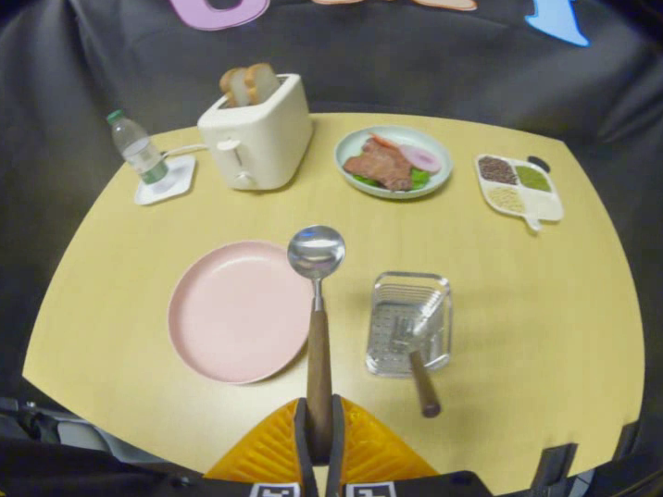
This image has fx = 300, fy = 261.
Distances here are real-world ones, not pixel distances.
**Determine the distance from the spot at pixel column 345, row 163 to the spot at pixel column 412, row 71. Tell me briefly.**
It's about 36.9 centimeters.

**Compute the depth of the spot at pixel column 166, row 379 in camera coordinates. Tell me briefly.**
The depth is 32.4 centimeters.

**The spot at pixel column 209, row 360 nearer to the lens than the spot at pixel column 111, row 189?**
Yes

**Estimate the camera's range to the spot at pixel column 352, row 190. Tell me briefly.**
The depth is 50.5 centimeters.

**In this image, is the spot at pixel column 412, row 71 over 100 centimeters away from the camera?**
No

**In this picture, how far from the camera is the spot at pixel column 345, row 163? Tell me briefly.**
Estimated at 51.3 centimeters.

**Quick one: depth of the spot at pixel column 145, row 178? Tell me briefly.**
51.3 centimeters or so.

